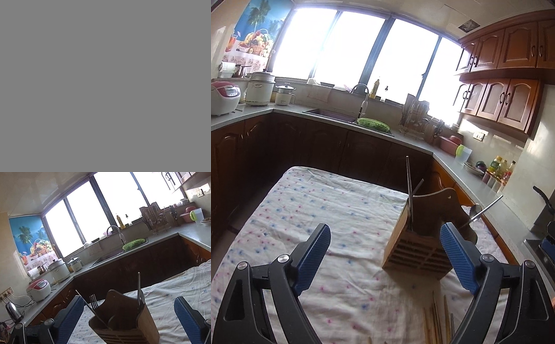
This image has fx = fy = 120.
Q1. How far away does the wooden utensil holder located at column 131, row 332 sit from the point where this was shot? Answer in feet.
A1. about 0.7 ft

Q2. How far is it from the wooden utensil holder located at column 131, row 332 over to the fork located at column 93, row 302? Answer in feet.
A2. about 0.5 ft

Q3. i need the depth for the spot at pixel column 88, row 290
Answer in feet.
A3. about 5.3 ft

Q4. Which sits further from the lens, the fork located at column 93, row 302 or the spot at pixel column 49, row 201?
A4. the spot at pixel column 49, row 201

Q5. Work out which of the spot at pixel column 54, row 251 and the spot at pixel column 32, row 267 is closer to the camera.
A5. the spot at pixel column 32, row 267

